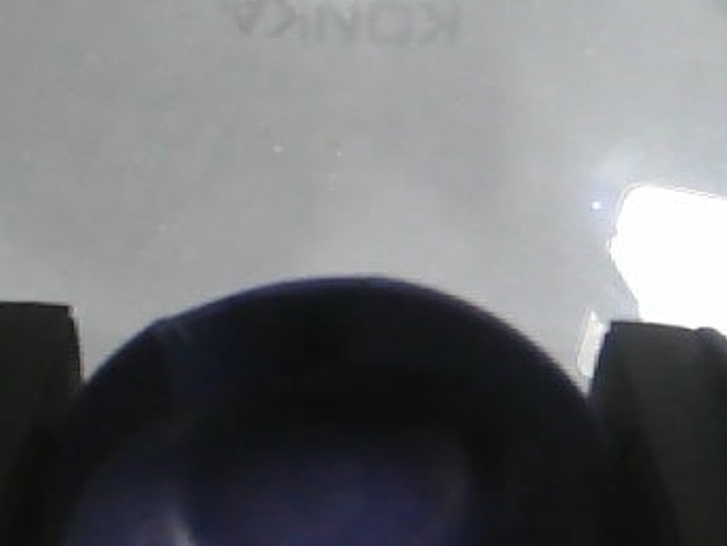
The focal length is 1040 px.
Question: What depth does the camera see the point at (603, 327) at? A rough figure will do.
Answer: 0.16 m

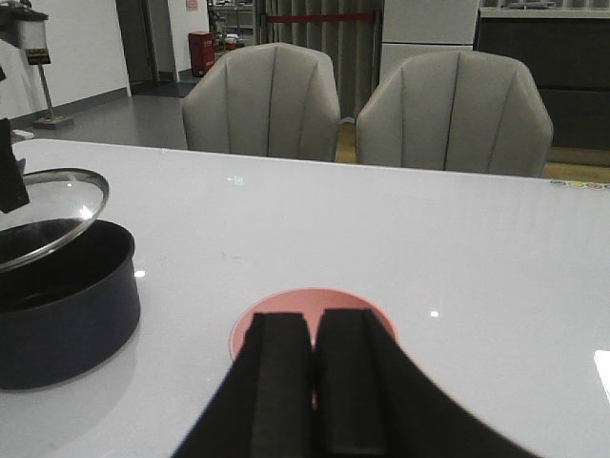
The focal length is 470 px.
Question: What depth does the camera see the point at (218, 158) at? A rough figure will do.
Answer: 0.98 m

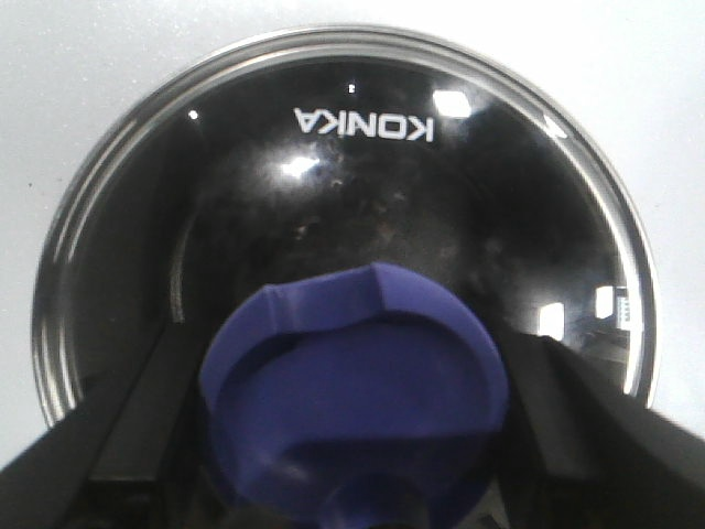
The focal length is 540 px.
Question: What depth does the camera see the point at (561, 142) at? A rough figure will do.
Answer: 0.14 m

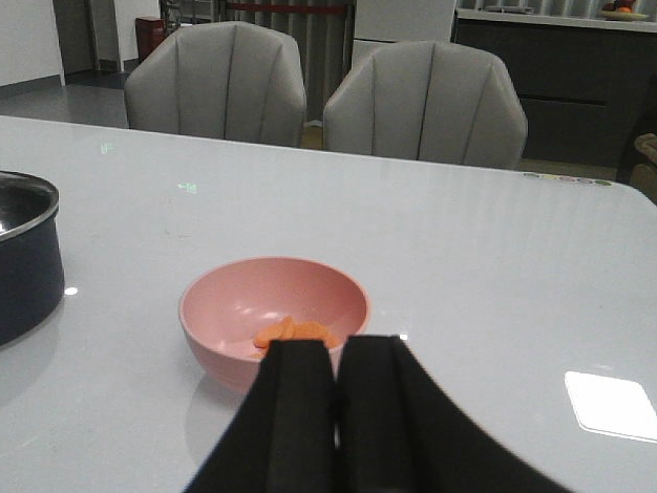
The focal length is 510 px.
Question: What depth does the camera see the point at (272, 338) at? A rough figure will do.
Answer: 0.41 m

